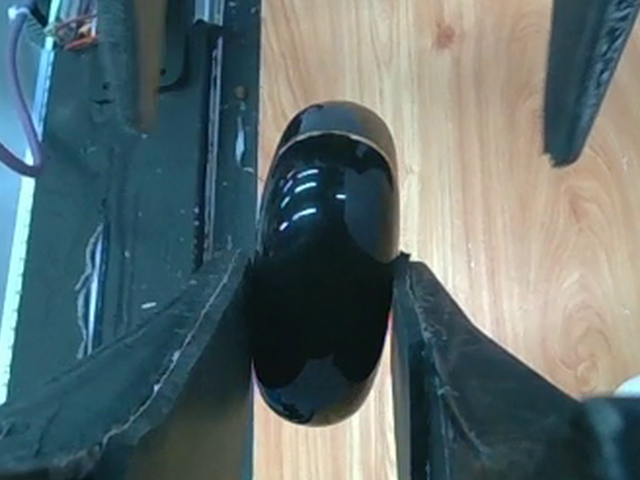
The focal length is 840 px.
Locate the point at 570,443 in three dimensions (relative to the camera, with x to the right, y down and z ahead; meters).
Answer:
(0.011, 0.009, 0.039)

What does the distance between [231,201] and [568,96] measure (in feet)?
1.099

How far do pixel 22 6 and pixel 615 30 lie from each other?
21.10 inches

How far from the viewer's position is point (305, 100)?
48.7 cm

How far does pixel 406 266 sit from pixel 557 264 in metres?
0.283

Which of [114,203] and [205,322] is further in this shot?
[114,203]

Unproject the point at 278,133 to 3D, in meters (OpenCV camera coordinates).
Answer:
(-0.024, -0.062, 0.487)

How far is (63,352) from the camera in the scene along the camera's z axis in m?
0.486

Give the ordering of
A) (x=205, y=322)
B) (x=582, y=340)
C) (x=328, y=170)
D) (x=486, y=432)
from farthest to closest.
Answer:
(x=582, y=340) → (x=328, y=170) → (x=205, y=322) → (x=486, y=432)

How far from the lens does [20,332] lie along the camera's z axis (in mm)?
504

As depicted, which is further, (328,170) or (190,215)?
(190,215)

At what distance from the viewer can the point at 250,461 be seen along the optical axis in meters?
0.427

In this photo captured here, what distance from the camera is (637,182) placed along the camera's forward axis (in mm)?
397

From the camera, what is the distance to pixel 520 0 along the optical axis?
45.4 centimetres

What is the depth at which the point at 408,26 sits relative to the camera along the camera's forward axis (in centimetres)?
47.7

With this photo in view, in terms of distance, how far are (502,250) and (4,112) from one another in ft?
1.166

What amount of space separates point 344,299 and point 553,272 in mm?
290

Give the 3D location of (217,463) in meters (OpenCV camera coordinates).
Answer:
(-0.012, 0.027, 0.105)

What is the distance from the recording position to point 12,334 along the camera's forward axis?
1.662 ft

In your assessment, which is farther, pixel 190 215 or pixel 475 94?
pixel 190 215

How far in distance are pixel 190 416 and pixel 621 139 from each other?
364mm

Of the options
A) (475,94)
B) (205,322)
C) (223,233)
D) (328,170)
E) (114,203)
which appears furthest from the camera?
(114,203)

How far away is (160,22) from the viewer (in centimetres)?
17.6
